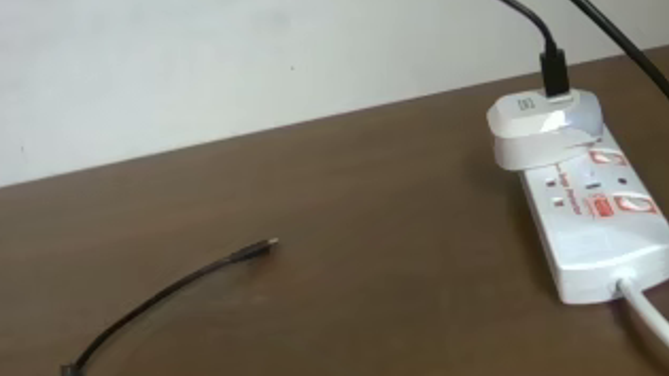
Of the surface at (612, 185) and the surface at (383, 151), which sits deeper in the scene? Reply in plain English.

Between the surface at (612, 185) and the surface at (383, 151), the object deeper in the scene is the surface at (383, 151).

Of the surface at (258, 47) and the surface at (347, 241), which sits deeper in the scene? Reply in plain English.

Between the surface at (258, 47) and the surface at (347, 241), the object deeper in the scene is the surface at (258, 47).

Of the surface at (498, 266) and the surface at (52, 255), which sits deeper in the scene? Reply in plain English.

Between the surface at (498, 266) and the surface at (52, 255), the object deeper in the scene is the surface at (52, 255).

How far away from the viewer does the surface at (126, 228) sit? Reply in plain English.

In this image, the depth of the surface at (126, 228) is roughly 21.7 in.

